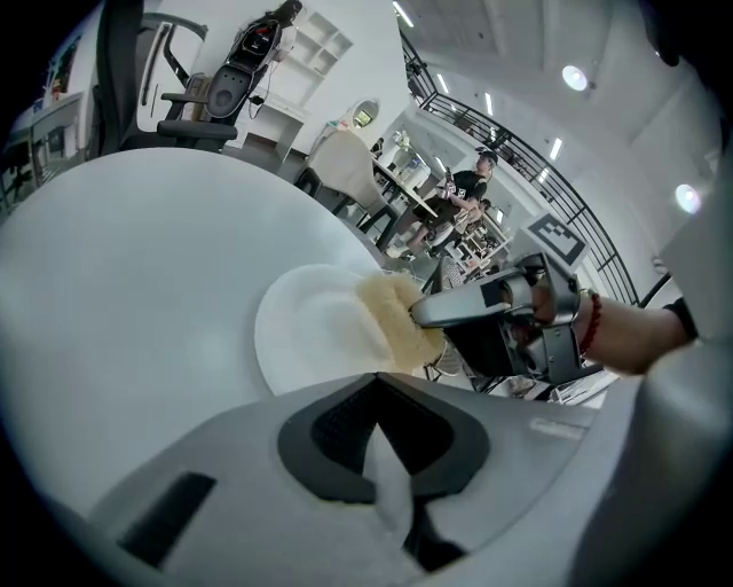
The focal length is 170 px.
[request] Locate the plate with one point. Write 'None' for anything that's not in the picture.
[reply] (304, 338)
